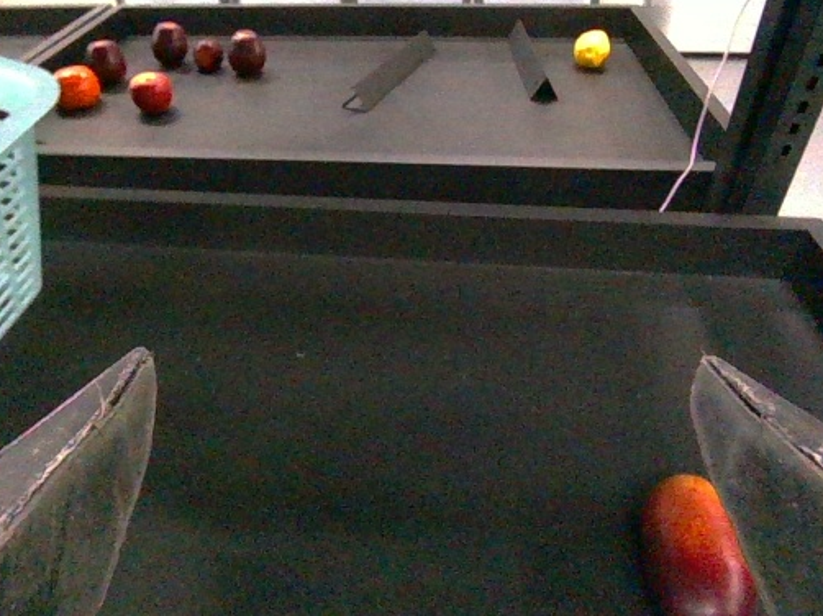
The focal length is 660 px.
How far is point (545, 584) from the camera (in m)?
0.470
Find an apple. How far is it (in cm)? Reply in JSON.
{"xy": [148, 87], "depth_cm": 115.1}
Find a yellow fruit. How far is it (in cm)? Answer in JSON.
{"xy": [592, 49], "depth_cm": 128.3}
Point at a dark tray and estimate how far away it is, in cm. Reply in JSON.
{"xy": [425, 402], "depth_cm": 62.3}
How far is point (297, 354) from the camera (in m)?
0.679
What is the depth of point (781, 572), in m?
0.082
